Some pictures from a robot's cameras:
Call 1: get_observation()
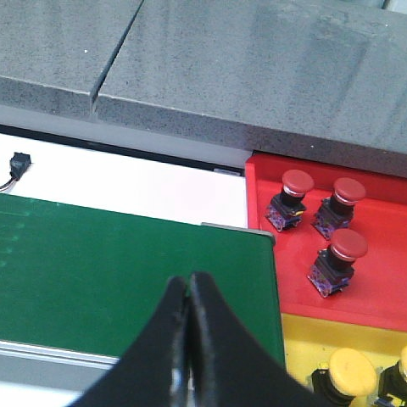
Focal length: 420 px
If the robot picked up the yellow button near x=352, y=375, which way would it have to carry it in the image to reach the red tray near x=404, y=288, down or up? Up
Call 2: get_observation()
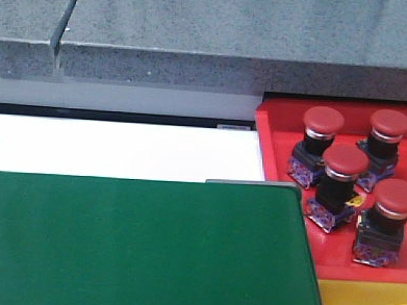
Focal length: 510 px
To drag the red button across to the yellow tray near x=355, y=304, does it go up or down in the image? Down
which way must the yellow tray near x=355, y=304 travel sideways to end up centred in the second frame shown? Left
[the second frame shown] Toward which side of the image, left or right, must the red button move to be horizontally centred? Left
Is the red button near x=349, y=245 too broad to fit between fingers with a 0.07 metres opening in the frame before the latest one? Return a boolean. False
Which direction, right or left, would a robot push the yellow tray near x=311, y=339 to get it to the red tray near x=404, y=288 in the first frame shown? Right
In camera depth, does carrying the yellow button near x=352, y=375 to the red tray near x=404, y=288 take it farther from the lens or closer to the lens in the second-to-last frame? Farther
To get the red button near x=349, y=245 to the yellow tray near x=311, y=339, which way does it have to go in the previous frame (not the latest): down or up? Down
